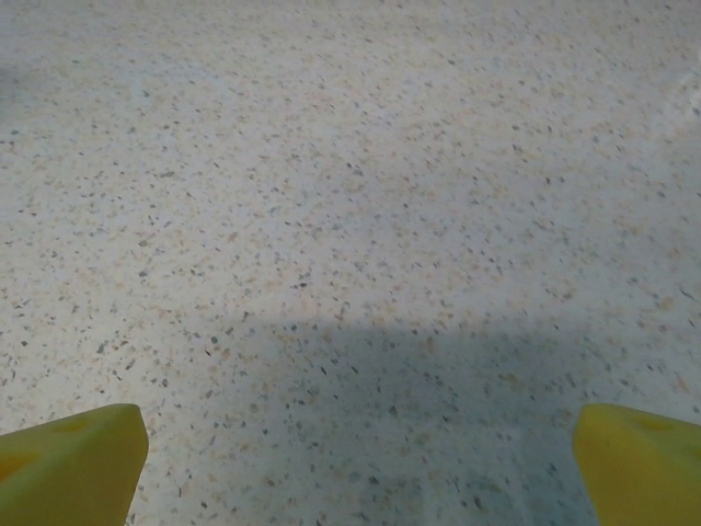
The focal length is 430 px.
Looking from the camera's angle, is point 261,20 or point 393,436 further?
point 261,20

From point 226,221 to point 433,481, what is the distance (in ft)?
0.476

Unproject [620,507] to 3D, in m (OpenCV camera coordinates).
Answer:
(0.050, 0.045, 0.079)

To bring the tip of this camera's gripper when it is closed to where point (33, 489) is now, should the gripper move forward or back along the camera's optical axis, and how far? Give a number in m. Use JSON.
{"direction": "back", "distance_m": 0.029}

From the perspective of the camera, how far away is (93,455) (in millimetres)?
78

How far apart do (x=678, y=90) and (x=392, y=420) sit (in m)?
0.248

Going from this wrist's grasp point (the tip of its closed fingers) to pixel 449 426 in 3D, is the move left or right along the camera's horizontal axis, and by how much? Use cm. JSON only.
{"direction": "right", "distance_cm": 3.4}

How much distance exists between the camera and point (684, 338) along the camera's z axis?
168 millimetres

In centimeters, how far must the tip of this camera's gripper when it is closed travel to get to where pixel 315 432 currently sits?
7.0

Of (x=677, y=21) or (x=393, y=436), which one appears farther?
(x=677, y=21)

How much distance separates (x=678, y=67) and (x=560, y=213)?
14.4cm

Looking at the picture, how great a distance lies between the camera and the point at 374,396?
0.532 ft

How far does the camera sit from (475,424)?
6.10 inches

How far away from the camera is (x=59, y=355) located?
17.7 cm

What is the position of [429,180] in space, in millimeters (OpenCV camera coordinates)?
(39, -44, 216)

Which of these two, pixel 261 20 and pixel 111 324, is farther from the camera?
pixel 261 20

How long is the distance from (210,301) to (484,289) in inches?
4.66

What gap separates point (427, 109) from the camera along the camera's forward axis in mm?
245

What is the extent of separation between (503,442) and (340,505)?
0.061 meters

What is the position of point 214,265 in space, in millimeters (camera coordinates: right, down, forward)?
(-63, -1, 196)

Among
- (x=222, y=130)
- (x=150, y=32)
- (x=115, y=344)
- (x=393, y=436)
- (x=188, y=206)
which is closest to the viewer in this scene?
(x=393, y=436)

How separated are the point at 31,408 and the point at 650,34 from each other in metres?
0.391

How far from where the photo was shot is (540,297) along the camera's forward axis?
7.09 inches

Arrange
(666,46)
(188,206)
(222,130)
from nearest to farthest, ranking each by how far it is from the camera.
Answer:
(188,206)
(222,130)
(666,46)

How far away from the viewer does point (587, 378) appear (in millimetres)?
161

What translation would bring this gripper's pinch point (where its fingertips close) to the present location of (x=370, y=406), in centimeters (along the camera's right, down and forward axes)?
(0.6, 1.7, 6.7)

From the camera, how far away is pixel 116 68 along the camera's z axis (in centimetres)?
28.1
